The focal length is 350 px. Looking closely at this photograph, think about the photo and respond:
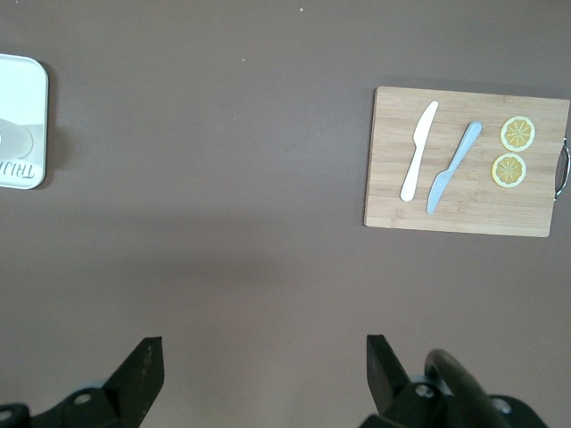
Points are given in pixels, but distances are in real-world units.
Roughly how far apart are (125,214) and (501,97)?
68.5 centimetres

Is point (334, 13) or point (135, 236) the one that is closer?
point (334, 13)

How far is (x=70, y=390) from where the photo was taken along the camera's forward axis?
2.136 feet

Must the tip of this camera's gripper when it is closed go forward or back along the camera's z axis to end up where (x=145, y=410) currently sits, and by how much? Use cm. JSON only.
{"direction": "back", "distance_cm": 3.4}

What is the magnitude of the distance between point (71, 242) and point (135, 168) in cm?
18.0

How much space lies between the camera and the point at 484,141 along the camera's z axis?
1.939 feet

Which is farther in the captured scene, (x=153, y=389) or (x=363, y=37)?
(x=363, y=37)

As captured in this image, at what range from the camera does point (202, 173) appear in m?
0.60

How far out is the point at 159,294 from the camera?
63.0 cm

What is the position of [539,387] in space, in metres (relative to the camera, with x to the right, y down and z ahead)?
(0.484, 0.331, 0.659)

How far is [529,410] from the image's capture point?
93mm

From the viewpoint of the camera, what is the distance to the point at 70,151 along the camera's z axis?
1.964ft

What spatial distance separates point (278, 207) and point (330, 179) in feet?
0.34

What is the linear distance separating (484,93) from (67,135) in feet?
2.39

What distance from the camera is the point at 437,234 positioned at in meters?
0.62

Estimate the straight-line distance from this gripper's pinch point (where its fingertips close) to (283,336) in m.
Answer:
0.51

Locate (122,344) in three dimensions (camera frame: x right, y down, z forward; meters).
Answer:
(-0.308, 0.242, 0.641)

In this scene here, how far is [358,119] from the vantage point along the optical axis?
59.7cm

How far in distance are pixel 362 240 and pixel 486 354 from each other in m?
0.33

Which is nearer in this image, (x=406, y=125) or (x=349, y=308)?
(x=406, y=125)

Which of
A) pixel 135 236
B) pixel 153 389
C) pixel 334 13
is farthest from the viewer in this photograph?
pixel 135 236

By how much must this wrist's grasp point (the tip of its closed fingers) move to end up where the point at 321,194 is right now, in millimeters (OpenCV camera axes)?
(71, -96, 448)

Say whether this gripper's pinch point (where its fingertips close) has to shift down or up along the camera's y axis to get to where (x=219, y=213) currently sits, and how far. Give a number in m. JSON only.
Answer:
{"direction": "up", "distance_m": 0.063}

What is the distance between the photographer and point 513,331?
2.115ft

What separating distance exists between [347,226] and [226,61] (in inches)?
13.88

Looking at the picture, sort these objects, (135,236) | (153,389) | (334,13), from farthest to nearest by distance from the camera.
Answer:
(135,236), (334,13), (153,389)

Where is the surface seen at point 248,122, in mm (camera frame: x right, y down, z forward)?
(-67, -160, 596)
